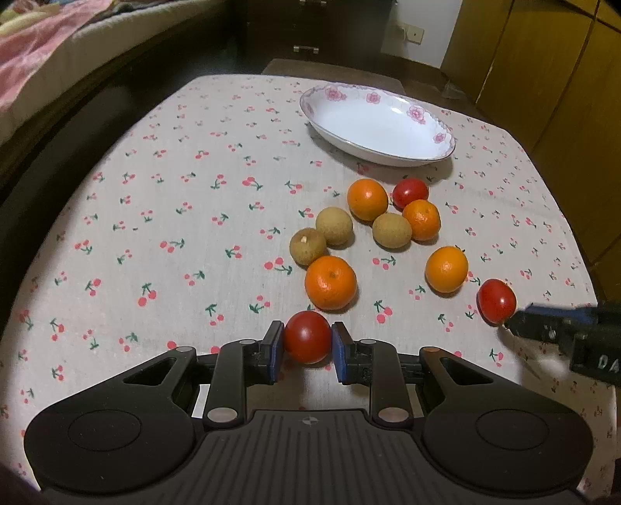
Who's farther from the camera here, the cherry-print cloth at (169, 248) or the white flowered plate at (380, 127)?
the white flowered plate
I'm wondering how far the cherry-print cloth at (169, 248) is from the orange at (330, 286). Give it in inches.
4.8 inches
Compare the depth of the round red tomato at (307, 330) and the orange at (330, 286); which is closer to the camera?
the round red tomato
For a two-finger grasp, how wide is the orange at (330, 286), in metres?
0.032 metres
